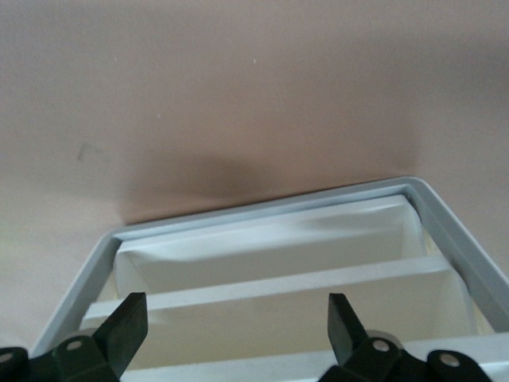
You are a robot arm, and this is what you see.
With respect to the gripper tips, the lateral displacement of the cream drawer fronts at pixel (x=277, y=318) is 3 cm to the right.
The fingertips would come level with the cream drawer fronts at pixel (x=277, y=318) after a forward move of 7 cm.
